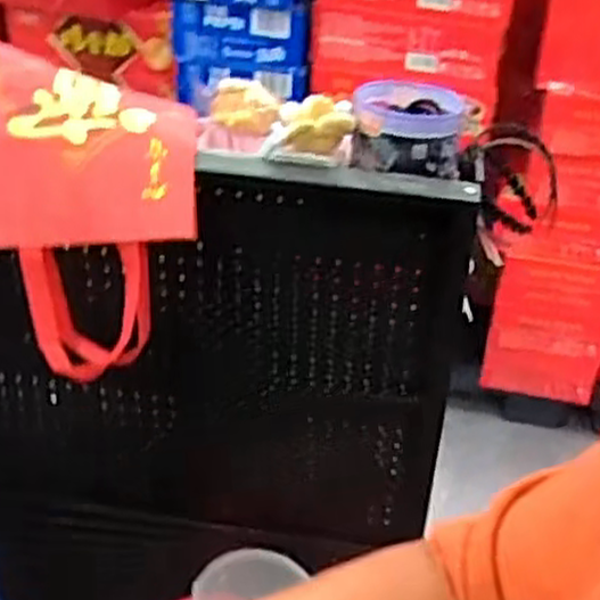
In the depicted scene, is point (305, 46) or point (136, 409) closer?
point (136, 409)

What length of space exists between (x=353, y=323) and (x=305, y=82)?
80.1 cm

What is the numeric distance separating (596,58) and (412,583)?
1.61 m

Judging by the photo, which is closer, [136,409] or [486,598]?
[486,598]

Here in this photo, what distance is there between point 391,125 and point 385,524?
589 mm

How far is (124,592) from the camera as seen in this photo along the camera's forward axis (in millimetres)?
1461

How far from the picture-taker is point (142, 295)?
3.388ft

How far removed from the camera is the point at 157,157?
1.00 meters

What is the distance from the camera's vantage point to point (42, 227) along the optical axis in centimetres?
101.6

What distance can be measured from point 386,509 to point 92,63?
1.20 meters

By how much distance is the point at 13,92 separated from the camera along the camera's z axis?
42.49 inches

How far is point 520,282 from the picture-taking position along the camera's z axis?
6.310 feet

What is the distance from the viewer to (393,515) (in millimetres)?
1268

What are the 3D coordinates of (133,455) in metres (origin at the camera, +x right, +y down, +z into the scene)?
(-0.232, 0.219, 1.224)

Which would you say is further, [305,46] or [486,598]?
[305,46]

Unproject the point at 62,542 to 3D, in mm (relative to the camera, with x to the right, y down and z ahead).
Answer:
(-372, 381, 1367)

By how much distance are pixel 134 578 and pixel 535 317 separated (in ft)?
3.45

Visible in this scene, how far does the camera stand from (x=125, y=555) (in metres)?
1.39

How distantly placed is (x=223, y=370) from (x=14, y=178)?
352 millimetres

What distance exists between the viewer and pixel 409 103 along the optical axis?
3.622 ft

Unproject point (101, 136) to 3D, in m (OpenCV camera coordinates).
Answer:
(-0.224, -0.185, 1.028)

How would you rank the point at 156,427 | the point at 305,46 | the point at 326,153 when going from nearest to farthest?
the point at 326,153, the point at 156,427, the point at 305,46

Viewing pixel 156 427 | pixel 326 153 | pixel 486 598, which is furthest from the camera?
pixel 156 427
